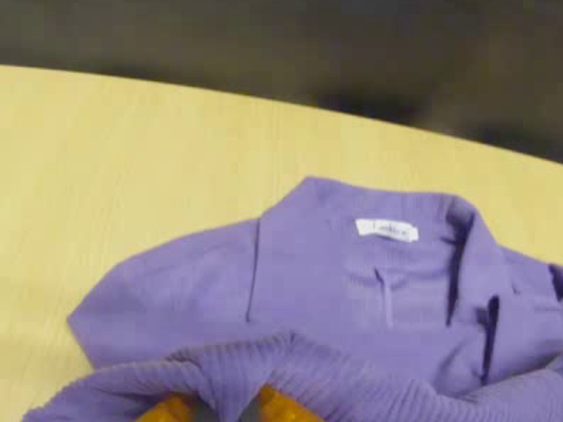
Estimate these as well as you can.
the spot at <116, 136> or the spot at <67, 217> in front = spot at <67, 217>
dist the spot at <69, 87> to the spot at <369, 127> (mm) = 336
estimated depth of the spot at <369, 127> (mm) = 493
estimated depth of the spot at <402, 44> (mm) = 431
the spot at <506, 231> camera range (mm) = 422
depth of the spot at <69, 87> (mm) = 438
